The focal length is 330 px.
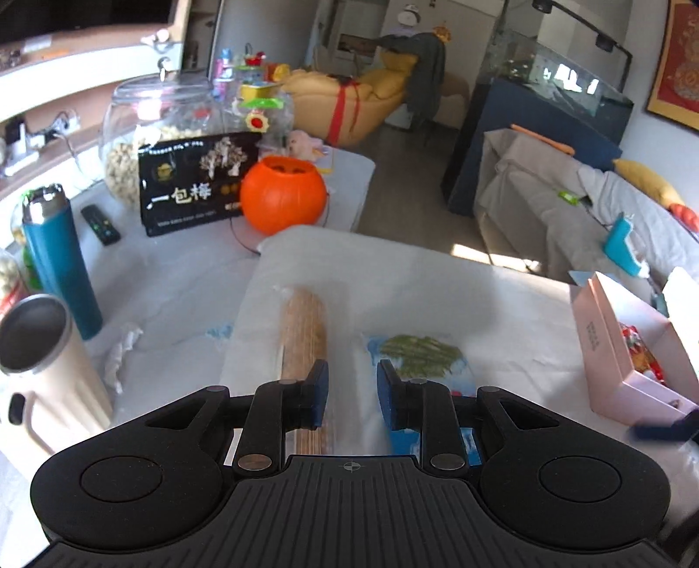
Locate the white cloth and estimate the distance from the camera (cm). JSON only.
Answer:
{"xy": [437, 280], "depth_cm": 37.0}

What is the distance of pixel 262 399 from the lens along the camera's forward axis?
0.291 feet

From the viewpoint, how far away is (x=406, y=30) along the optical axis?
388.7 cm

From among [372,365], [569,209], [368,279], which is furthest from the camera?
[569,209]

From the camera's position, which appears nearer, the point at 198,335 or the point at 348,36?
the point at 198,335

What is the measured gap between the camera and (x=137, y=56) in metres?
1.211

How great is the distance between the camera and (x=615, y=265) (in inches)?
32.64

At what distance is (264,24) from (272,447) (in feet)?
13.333

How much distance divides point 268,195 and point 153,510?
50.5cm

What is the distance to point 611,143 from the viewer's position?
4.458 feet

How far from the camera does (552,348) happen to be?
0.322 meters

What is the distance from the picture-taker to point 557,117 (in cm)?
141.0

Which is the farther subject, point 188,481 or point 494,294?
point 494,294

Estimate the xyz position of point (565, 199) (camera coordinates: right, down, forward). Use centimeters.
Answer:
(102.8, -43.2, 128.2)

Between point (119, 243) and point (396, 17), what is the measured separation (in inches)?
216.57

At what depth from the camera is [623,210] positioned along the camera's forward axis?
118.1 cm

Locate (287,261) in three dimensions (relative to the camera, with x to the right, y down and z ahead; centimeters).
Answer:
(-6.6, -3.0, 33.9)

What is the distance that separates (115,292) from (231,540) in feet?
1.563
